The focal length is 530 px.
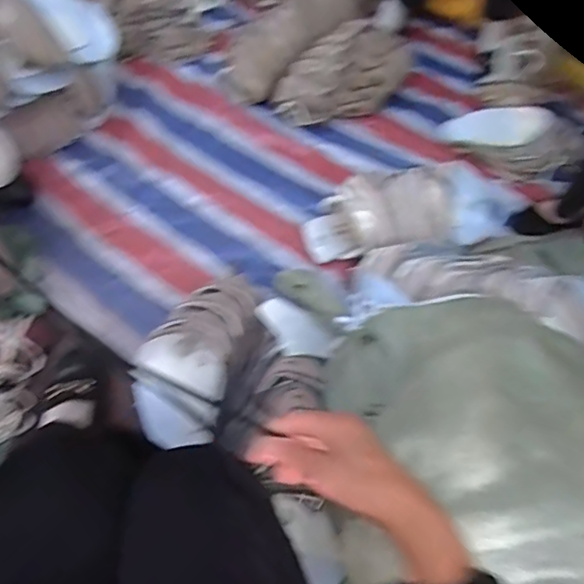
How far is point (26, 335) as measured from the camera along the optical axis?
3.070 ft

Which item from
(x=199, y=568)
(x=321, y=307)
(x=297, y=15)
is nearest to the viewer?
(x=199, y=568)

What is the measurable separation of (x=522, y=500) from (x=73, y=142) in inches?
47.45

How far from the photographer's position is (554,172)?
1092 millimetres

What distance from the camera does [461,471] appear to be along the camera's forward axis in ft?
1.742

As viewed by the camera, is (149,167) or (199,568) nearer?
(199,568)

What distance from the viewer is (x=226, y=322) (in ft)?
2.840

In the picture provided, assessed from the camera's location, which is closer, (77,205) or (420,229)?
(420,229)

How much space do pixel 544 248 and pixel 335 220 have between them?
0.444m

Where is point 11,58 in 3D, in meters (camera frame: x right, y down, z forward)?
(-0.549, -0.458, 1.028)

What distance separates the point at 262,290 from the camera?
1005mm

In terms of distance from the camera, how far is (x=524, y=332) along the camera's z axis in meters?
0.653

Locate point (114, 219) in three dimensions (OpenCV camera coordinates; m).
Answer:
(-0.398, -0.164, 1.182)

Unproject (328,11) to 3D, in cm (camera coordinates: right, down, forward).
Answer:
(9.1, -70.4, 131.8)

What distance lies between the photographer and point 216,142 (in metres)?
1.297

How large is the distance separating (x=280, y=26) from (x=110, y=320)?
0.825m

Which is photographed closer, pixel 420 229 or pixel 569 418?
pixel 569 418

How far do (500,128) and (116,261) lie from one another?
915mm

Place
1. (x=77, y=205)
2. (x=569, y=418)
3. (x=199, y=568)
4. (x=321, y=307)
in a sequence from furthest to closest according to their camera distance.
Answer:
(x=77, y=205)
(x=321, y=307)
(x=569, y=418)
(x=199, y=568)

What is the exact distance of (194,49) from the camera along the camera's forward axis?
1.503m

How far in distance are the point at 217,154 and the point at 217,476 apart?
0.997 meters

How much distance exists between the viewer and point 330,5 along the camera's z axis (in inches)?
52.28

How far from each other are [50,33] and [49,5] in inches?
2.14
